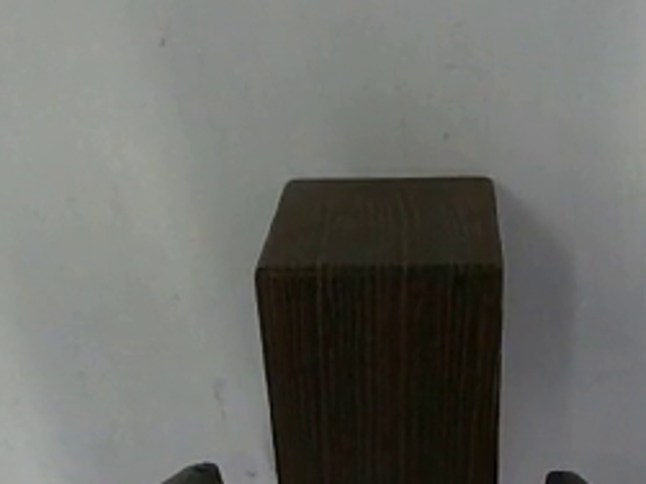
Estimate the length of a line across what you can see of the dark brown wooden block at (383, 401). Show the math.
Actual size: about 2.7 cm
Endpoints: (271, 401), (498, 401)
Size in pixels = 498 - 271 = 227 px
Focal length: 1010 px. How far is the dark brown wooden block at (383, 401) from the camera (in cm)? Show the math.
Depth = focal length * actual size / size in pixels = 1010 * 2.7 / 227 = 12.0 cm
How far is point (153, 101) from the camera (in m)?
0.138
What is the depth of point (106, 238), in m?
0.149
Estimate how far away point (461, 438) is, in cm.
12.1
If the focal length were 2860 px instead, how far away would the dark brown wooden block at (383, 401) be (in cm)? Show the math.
Depth = focal length * actual size / size in pixels = 2860 * 2.7 / 227 = 34.0 cm
